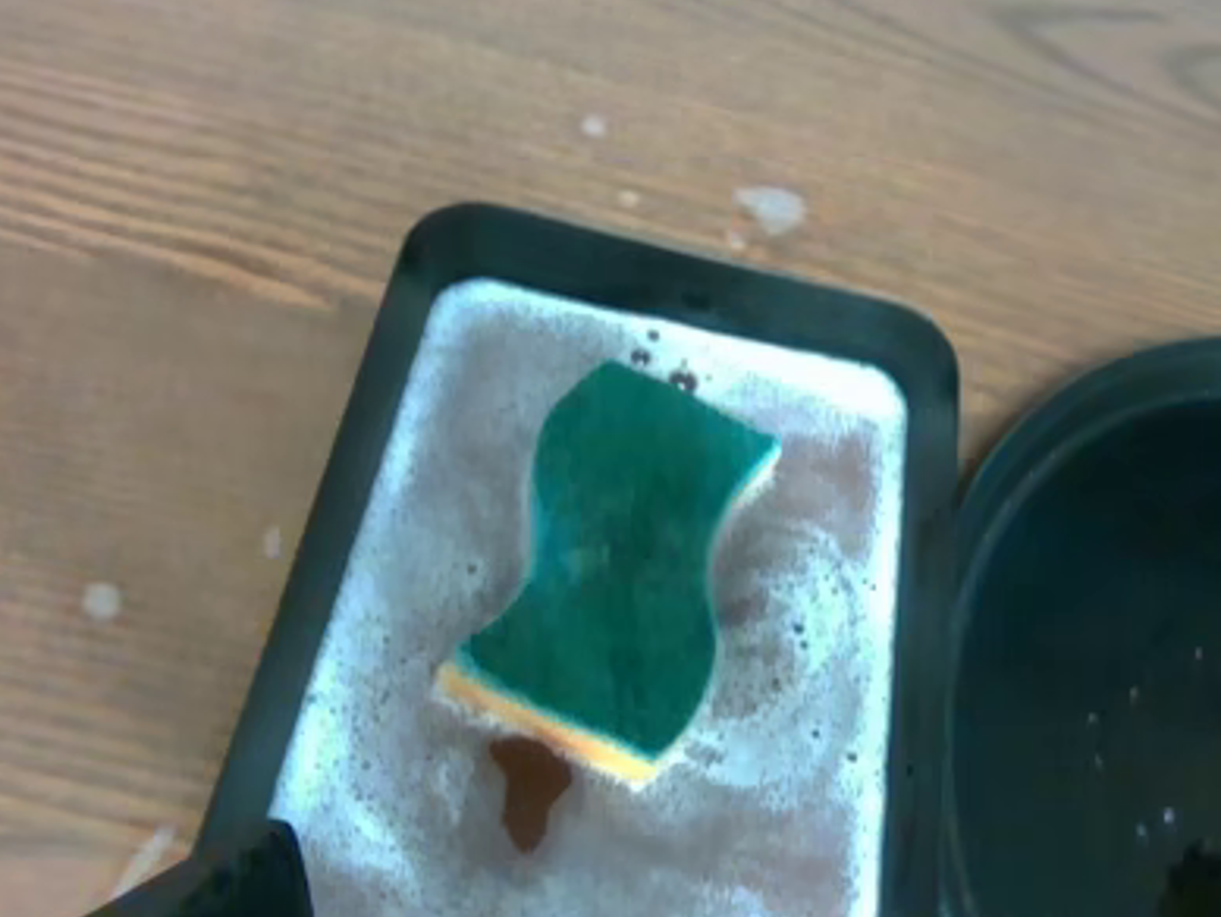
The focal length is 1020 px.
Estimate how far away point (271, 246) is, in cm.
35.5
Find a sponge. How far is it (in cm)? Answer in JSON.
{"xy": [582, 667], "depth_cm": 28.3}
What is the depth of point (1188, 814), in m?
0.336
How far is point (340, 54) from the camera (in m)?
0.398
